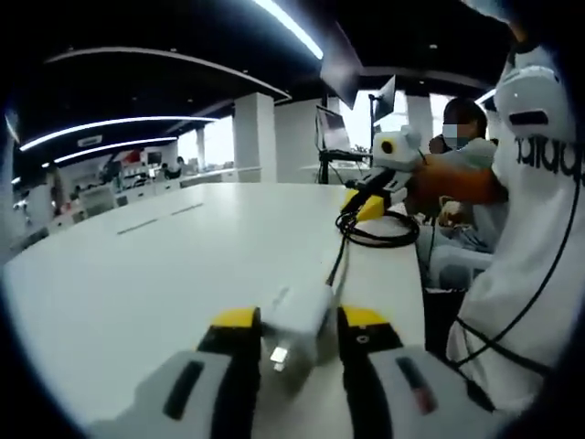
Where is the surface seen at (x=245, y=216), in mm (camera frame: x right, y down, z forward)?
(-115, -6, 424)

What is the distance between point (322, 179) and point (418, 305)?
98.2cm

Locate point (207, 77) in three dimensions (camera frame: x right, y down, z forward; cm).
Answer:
(-177.4, -283.7, 277.6)

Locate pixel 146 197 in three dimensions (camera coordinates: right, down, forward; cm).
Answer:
(-188.0, -27.4, 187.0)

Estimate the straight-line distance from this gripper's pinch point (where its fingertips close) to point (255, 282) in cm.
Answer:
7.8

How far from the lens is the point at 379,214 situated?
252 millimetres

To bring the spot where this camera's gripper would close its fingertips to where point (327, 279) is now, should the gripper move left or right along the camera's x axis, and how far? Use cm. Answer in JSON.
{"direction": "right", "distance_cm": 3.4}

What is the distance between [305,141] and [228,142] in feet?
7.58

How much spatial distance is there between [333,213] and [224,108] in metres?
5.78

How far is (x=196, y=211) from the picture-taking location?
1.604ft

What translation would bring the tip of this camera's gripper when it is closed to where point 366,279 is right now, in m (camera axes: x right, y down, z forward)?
(0.074, 0.012, 0.059)

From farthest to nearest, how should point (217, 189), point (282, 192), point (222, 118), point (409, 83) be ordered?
point (222, 118)
point (409, 83)
point (217, 189)
point (282, 192)

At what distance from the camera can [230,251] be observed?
25.7cm

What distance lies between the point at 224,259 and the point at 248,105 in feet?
16.00

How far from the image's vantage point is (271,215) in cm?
42.2

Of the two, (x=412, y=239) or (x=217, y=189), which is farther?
(x=217, y=189)

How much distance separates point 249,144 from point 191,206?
423.8 cm

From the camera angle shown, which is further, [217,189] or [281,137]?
[281,137]

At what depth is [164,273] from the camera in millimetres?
197

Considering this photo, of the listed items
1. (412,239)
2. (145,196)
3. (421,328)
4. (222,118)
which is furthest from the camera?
(222,118)

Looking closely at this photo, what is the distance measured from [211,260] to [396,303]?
223 millimetres

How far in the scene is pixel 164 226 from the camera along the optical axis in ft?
1.25

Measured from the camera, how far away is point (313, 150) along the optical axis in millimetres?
4935

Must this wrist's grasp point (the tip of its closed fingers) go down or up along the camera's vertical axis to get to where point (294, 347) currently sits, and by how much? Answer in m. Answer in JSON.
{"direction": "down", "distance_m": 0.021}

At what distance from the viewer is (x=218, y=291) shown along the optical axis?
0.17 metres

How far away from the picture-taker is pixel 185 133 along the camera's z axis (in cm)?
577.3

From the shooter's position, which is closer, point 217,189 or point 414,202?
point 414,202
